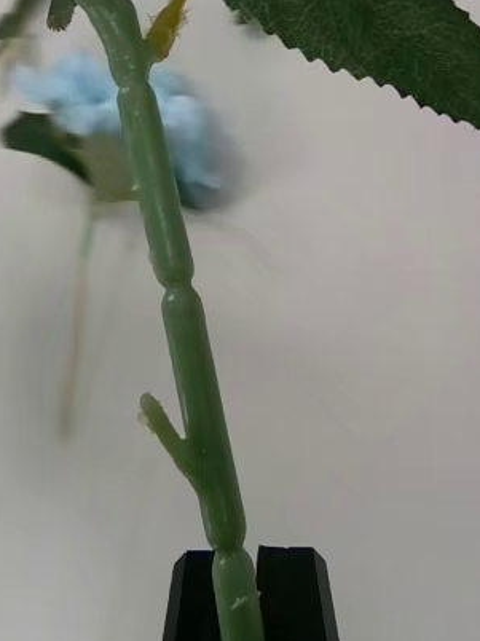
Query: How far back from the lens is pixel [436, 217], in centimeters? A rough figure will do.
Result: 31 cm.
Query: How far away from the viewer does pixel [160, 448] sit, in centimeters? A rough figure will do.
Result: 41 cm.
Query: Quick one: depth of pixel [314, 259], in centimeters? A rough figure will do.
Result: 35 cm.
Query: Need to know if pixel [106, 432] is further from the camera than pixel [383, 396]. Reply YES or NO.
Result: YES.
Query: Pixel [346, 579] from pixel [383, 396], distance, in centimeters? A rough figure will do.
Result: 9 cm.
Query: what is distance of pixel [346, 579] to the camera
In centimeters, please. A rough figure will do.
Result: 32 cm.
